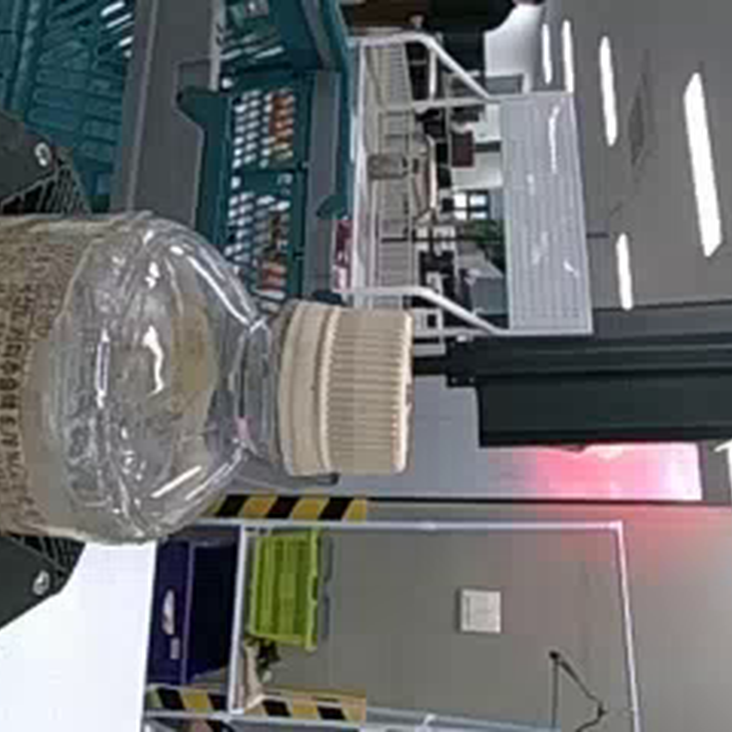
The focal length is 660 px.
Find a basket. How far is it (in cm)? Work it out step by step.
Pixel: (282, 587)
Opposite edges: (283, 535), (283, 642)
Size in pixels = 642 − 535 = 107 px
Physical size ≈ 30.2 cm
Distance = focal length × physical size ÷ size in pixels = 660 × 30.2 ÷ 107 = 186.3 cm
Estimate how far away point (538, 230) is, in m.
1.675
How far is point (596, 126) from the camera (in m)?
7.154
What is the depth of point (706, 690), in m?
1.946
